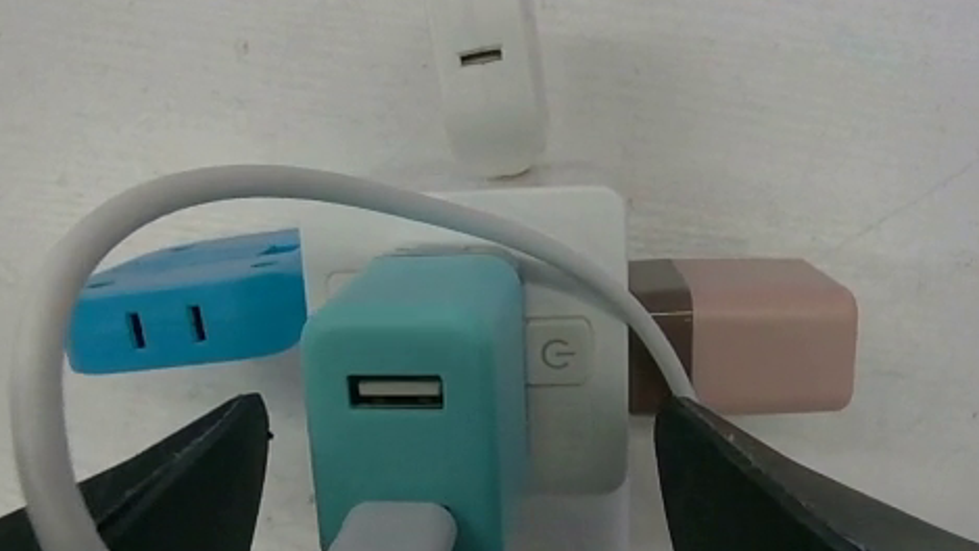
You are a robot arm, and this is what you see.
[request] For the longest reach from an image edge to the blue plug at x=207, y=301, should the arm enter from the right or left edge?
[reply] Right.
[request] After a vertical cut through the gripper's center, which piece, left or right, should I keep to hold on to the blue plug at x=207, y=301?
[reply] Left.
